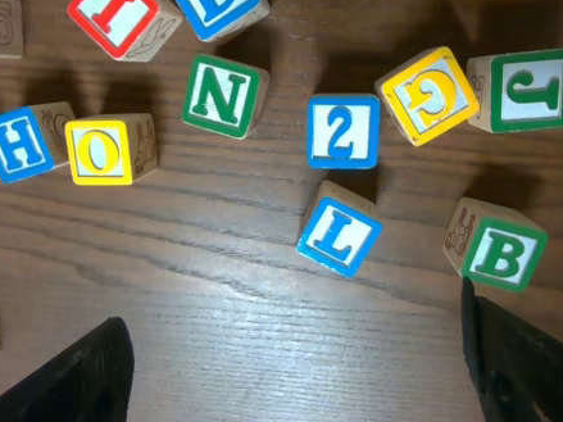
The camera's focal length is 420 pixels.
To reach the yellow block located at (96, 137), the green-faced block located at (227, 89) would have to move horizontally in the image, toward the left.
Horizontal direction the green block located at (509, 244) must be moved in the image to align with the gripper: left.
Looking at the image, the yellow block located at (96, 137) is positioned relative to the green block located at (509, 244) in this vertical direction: up.
